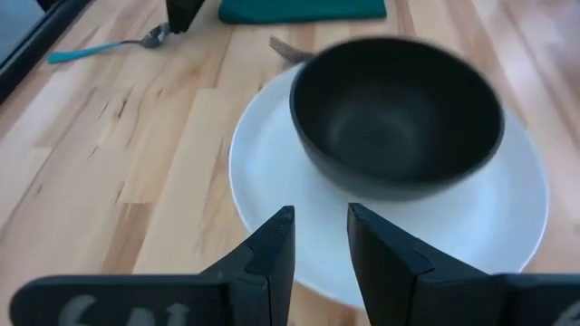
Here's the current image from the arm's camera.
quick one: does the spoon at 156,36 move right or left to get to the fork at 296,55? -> right
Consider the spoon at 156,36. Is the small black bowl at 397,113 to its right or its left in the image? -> right
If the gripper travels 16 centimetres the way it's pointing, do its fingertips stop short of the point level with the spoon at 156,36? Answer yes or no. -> yes
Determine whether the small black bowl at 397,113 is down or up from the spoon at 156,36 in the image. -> down
